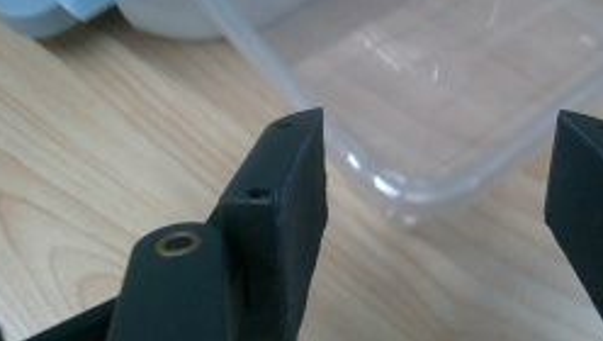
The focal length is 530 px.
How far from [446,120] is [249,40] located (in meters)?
0.085

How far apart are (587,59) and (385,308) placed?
0.426ft

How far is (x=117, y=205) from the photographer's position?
0.613 feet

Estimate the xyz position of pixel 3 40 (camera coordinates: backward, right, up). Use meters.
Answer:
(-0.230, -0.118, 0.053)

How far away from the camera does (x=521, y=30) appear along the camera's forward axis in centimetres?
20.7

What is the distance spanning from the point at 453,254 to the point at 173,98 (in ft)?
0.385

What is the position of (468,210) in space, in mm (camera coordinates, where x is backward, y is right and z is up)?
(-172, 56, -14)

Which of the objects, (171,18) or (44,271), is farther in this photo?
(171,18)

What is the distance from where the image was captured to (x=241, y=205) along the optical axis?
0.074 m

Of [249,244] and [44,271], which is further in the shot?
[44,271]

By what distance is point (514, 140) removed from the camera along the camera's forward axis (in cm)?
18.3

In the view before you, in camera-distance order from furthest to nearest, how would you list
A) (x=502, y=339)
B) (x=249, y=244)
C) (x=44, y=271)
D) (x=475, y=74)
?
(x=475, y=74) → (x=44, y=271) → (x=502, y=339) → (x=249, y=244)

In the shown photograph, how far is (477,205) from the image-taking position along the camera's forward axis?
17.3cm

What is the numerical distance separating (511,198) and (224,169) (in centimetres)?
9.9

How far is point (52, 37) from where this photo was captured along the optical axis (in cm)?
22.8

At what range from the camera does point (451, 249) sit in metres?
0.166

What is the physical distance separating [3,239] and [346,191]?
0.109 metres

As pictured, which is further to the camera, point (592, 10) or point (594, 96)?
point (592, 10)

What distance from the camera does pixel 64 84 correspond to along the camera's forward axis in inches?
8.48

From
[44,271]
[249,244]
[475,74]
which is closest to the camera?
[249,244]

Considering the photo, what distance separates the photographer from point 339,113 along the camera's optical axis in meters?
0.196

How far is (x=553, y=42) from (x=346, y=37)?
86 mm

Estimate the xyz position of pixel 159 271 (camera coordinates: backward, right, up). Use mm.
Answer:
(-67, -16, -12)
